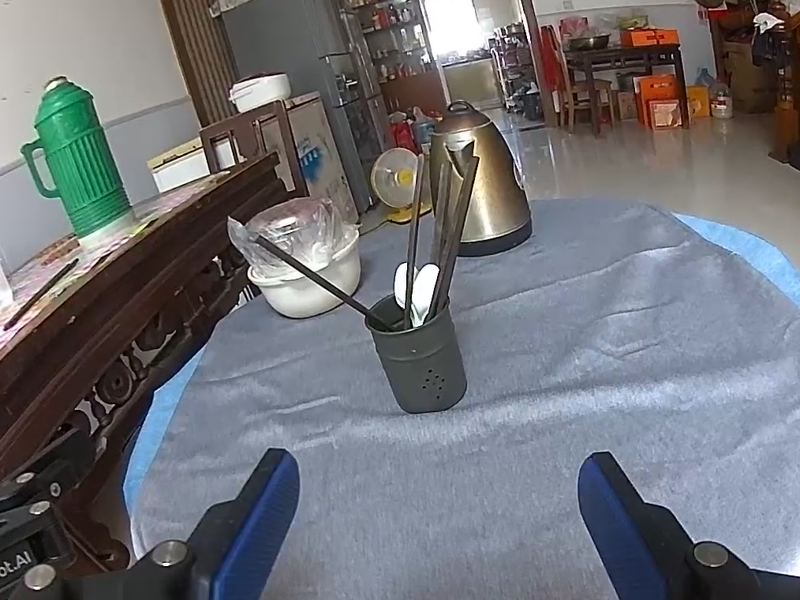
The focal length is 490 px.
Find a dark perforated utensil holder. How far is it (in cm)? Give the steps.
Pixel: (422, 362)
Edge pixels: (383, 369), (459, 351)
Apparent size = sqrt((459 - 383)**2 + (369 - 351)**2) = 78 px
Actual size ~ 7.3 cm
Depth = focal length * actual size / apparent size = 490 * 7.3 / 78 = 45.9 cm
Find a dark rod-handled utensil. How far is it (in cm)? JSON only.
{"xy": [444, 273], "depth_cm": 44.8}
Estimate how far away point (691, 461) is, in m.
0.339
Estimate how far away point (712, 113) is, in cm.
366.2
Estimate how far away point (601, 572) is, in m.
0.286
